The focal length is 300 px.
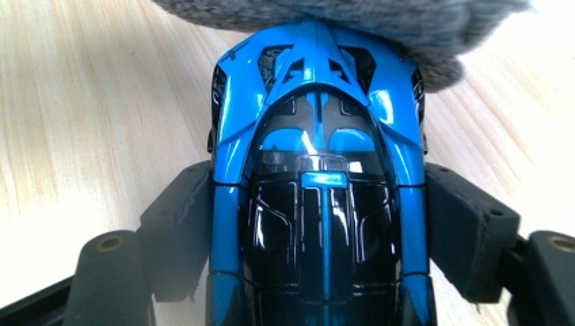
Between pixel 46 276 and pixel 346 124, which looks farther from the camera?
pixel 46 276

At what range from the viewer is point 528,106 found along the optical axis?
0.19 m

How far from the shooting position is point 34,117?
0.624 feet

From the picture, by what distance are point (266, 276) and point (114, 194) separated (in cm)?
13.7

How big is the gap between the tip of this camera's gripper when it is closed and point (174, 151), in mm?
104

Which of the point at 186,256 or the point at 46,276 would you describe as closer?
the point at 186,256

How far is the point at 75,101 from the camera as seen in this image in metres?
0.19

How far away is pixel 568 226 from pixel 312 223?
17.7 centimetres

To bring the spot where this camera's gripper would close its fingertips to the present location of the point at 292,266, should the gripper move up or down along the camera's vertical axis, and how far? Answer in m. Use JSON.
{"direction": "down", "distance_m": 0.019}

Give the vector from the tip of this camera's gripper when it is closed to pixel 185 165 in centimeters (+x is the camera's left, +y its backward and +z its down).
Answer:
(7.0, -6.4, -0.5)

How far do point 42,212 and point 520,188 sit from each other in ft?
0.90

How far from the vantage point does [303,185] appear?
73 millimetres

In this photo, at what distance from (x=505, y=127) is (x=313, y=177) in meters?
0.17

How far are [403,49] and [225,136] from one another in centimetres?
5.9

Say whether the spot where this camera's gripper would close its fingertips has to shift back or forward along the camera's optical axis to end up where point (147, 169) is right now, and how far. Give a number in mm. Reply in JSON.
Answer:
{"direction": "forward", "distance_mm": 63}

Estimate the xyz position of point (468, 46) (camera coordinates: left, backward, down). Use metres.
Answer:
(-0.057, -0.092, -0.036)

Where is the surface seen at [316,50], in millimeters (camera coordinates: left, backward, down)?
(-9, -86, -32)

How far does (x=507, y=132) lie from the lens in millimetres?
184

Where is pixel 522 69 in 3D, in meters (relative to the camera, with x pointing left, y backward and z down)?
(-0.163, -0.202, -0.064)

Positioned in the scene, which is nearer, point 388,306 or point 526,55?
point 388,306

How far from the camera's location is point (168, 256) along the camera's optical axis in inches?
2.37

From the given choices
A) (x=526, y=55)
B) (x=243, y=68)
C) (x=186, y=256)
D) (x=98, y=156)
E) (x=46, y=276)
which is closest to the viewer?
(x=186, y=256)

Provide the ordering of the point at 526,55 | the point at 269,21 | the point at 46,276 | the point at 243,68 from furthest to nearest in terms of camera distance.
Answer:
the point at 526,55, the point at 46,276, the point at 269,21, the point at 243,68

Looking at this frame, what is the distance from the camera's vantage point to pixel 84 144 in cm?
18.2

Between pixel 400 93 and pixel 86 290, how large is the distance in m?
0.08

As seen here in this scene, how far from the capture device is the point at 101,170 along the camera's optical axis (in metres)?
0.18

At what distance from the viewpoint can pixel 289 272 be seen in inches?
2.79
